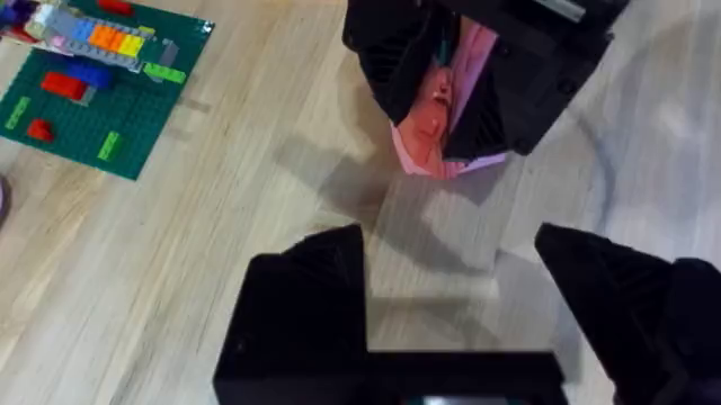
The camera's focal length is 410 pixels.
how far is the green studded baseplate @ (107, 102) from the spot at pixel (80, 293) in real life
Give it in mm.
162
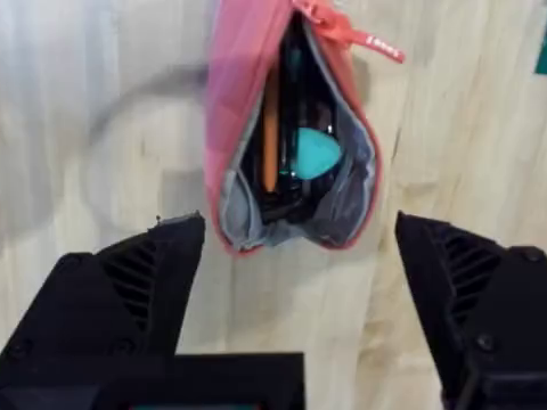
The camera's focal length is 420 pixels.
how far is the spot at pixel (81, 384) from the orange pen @ (269, 132) in real life
Give it in mm.
229
